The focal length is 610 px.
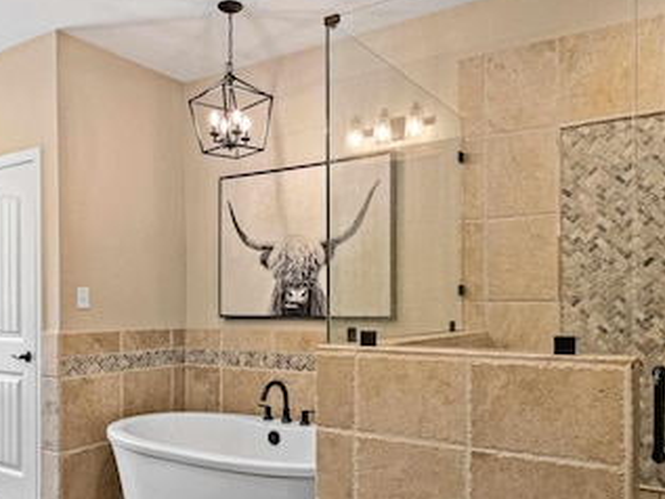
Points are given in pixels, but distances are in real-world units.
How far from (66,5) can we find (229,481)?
2.40m

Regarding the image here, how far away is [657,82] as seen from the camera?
2.21m

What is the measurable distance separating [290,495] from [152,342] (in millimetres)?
1636

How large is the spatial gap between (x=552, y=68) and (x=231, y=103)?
1.79m

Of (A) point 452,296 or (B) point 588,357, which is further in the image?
(A) point 452,296

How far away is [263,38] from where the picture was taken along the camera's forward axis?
3.48 m

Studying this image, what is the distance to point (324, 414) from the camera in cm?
187

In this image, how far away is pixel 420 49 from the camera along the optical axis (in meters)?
2.60

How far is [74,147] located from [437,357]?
2.50m

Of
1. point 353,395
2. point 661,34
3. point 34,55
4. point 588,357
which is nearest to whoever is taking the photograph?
point 588,357

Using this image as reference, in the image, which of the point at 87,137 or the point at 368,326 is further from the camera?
the point at 87,137

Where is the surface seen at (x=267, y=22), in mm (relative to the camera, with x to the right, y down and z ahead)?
(-348, -1164, 3289)

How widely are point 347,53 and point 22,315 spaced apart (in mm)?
2268

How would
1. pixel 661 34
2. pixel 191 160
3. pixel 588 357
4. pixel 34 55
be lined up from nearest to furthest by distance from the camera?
1. pixel 588 357
2. pixel 661 34
3. pixel 34 55
4. pixel 191 160

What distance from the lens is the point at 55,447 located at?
121 inches

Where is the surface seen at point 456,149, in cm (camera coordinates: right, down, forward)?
(50, -39, 257)

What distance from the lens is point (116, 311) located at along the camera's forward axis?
3.48m

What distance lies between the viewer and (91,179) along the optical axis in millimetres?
3395

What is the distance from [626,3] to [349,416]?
5.53 feet

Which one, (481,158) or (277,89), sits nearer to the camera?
(481,158)

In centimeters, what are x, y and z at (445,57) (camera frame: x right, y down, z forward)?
(45, -76, 259)

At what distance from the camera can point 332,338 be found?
6.64ft

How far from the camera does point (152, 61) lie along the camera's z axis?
148 inches
